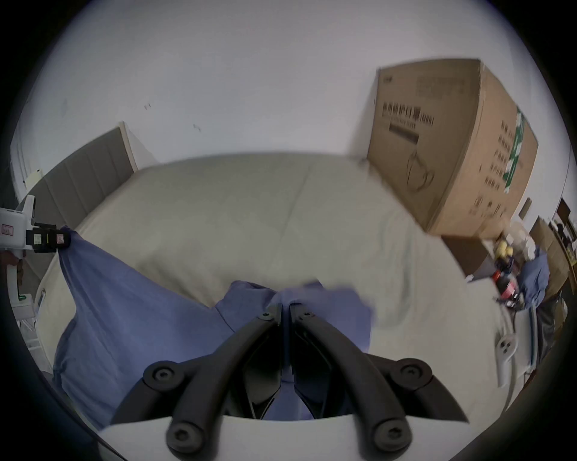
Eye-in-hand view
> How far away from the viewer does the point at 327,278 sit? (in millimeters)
approximately 292mm
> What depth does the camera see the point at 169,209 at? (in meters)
approximately 0.449m
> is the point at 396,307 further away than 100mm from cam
yes
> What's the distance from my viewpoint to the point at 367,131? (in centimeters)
approximately 73.5cm
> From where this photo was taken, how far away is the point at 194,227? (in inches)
approximately 15.2in
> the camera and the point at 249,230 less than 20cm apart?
no
